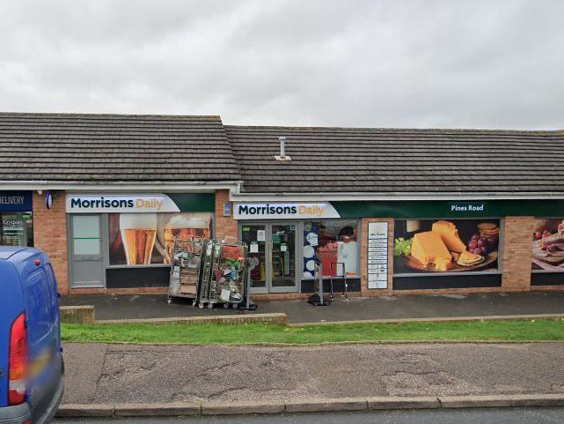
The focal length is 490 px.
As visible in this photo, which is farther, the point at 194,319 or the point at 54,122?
the point at 54,122

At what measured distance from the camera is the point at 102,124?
50.2ft

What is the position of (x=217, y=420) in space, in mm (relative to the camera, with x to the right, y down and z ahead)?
(-726, 2384, 5674)

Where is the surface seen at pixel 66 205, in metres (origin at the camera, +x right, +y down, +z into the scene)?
(-5.37, -0.16, 12.51)

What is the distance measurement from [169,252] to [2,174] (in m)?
4.44

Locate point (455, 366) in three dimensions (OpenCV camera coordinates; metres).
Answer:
(2.54, 2.25, 7.06)

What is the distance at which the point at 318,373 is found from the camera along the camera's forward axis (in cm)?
679

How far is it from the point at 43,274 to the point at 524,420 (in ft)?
18.2

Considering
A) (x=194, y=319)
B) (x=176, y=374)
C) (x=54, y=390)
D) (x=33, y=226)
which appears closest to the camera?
(x=54, y=390)

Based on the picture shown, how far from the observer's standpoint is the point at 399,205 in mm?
13247

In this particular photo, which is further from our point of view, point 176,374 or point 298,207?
point 298,207

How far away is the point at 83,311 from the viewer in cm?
959

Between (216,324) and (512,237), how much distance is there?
29.2 feet

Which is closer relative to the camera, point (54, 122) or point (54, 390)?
point (54, 390)

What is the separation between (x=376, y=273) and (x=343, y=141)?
5.02 m

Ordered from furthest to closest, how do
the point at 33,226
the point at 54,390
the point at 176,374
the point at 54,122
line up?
the point at 54,122
the point at 33,226
the point at 176,374
the point at 54,390

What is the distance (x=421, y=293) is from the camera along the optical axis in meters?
13.4

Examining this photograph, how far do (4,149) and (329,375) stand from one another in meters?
11.2

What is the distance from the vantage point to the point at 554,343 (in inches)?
324

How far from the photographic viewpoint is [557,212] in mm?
13744

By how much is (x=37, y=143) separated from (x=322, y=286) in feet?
28.7

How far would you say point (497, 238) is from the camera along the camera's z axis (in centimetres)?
1376

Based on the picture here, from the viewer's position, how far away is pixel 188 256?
38.5 ft
